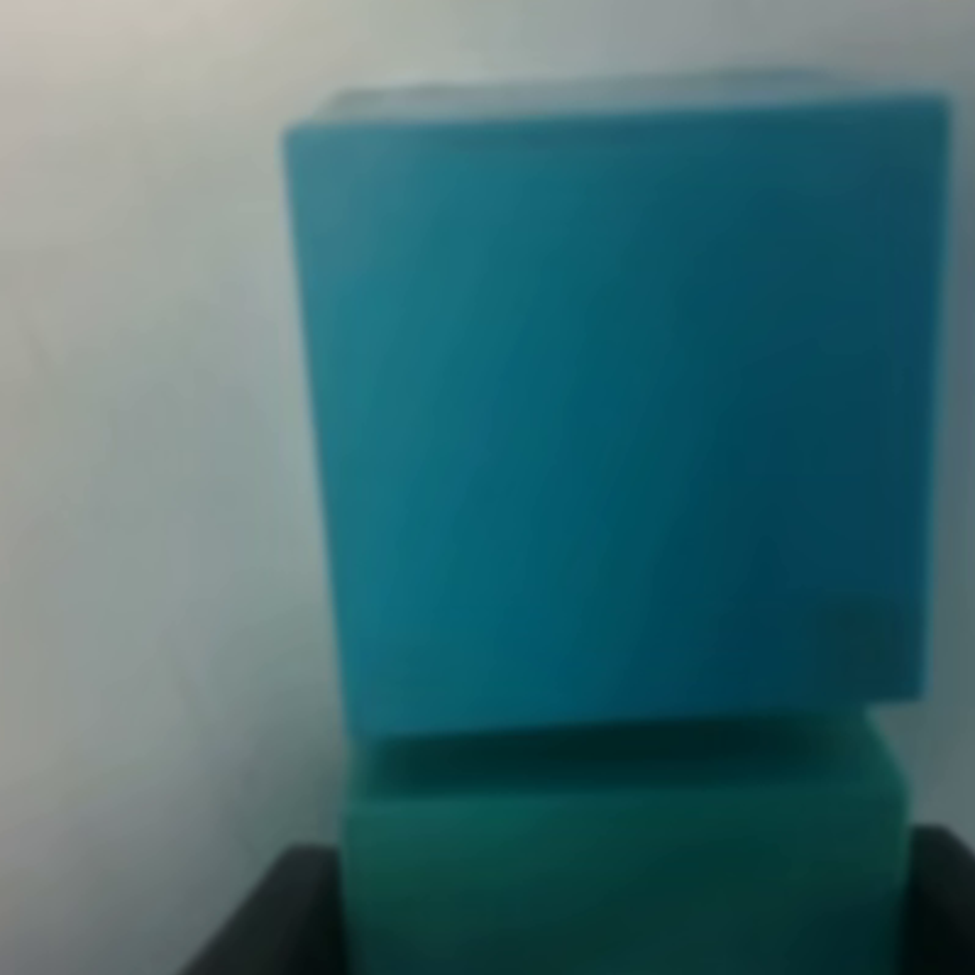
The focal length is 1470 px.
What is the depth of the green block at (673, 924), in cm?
11.2
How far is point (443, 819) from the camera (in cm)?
11.0
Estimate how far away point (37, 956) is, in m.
0.102
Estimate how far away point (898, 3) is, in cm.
12.2
